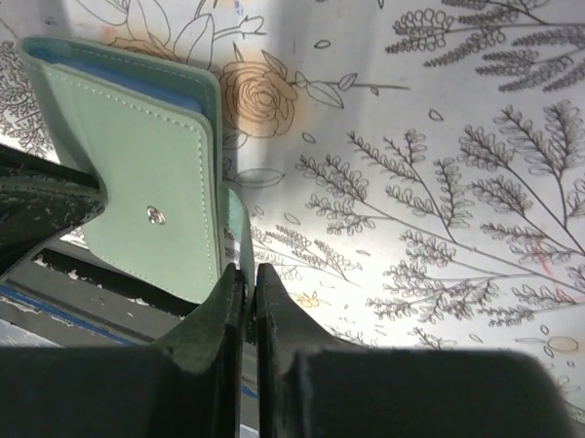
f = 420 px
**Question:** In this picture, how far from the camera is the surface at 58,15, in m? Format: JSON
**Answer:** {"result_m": 0.13}

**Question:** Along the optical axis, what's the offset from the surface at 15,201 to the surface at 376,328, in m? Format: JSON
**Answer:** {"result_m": 0.06}

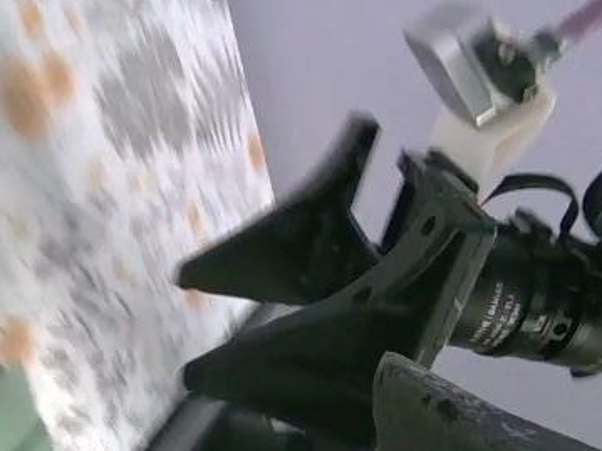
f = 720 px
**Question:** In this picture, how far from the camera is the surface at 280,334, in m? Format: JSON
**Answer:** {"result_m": 0.27}

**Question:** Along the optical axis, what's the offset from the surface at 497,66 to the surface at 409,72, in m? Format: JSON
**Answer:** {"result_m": 0.46}

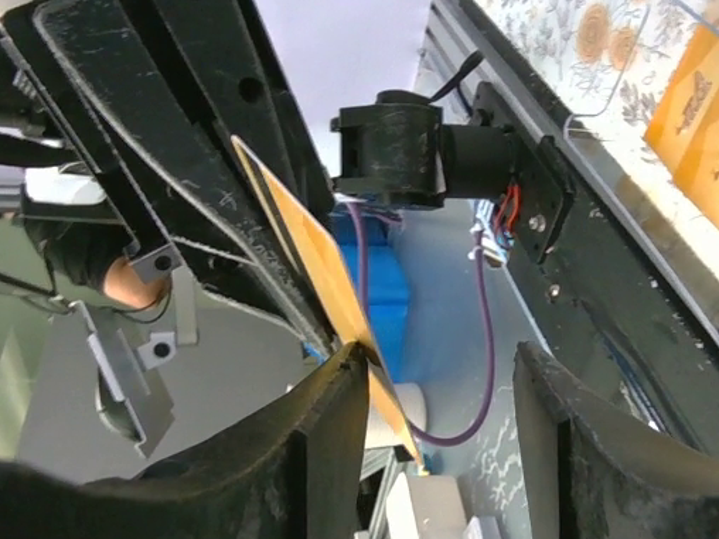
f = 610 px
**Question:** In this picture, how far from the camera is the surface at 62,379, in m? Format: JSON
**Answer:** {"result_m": 2.58}

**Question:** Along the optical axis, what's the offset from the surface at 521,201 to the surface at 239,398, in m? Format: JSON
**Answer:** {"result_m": 1.99}

